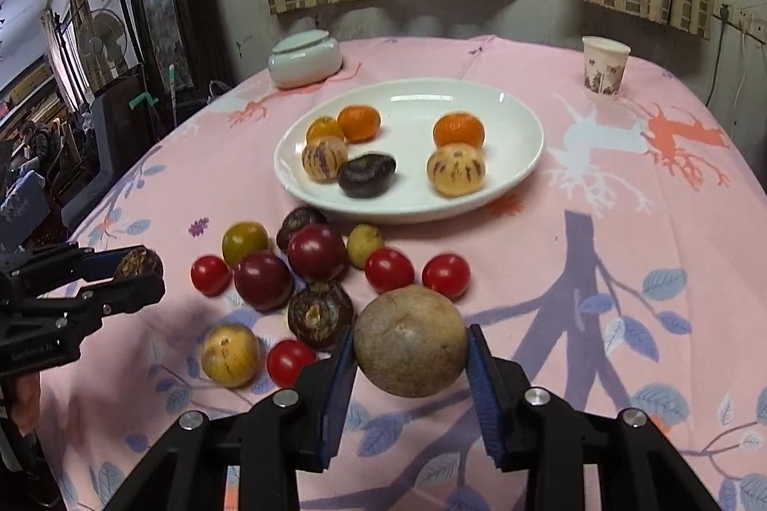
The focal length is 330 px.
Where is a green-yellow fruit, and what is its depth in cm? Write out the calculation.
Location: (364, 240)
Opposite edges: (349, 259), (376, 228)
Apparent size = sqrt((376 - 349)^2 + (259 - 228)^2) = 41 px
True size ≈ 2.8 cm
Distance from the camera = focal length * true size / apparent size = 330 * 2.8 / 41 = 22.5 cm
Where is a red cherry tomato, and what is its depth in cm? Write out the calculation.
Location: (445, 274)
Opposite edges: (427, 263), (468, 284)
Apparent size = sqrt((468 - 427)^2 + (284 - 263)^2) = 46 px
True size ≈ 2.8 cm
Distance from the camera = focal length * true size / apparent size = 330 * 2.8 / 46 = 20.1 cm
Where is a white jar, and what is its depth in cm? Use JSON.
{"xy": [304, 58], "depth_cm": 48.0}
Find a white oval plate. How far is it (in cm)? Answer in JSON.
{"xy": [410, 107], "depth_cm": 37.4}
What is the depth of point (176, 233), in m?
0.285
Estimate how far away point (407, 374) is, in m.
0.100
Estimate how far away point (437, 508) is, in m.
0.125
